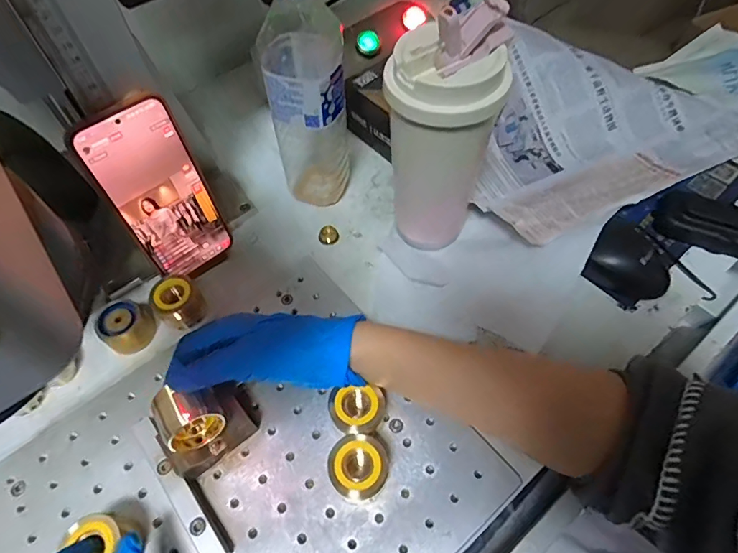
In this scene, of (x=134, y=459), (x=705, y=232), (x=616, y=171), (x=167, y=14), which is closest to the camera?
(x=134, y=459)

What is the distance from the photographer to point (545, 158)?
487 mm

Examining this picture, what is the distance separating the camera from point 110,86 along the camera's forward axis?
0.315 m

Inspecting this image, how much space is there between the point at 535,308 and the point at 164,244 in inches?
13.16

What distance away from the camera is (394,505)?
320 mm

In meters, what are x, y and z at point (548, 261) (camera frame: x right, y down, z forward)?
(0.161, -0.014, 0.410)

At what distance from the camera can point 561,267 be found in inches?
16.07

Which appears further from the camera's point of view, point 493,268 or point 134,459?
point 493,268

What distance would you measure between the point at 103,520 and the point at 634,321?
1.454 ft

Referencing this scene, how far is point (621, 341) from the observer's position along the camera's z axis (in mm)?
389

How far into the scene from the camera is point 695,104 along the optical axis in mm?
540

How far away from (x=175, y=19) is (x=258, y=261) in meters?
0.399

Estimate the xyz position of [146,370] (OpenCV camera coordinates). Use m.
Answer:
(-0.195, 0.083, 0.385)

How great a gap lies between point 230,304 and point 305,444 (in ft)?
0.483

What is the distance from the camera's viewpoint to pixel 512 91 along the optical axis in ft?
1.577

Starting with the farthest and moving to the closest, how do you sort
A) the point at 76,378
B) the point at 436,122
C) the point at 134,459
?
1. the point at 76,378
2. the point at 134,459
3. the point at 436,122

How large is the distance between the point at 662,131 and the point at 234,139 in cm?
49.7

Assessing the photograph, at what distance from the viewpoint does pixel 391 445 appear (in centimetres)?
34.3

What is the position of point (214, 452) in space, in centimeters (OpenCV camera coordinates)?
(-11.5, 13.0, 32.6)

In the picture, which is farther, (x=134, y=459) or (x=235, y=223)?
(x=235, y=223)

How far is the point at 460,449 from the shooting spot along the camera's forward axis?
0.341 meters

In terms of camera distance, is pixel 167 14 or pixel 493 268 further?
pixel 167 14

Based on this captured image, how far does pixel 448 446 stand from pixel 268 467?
138mm
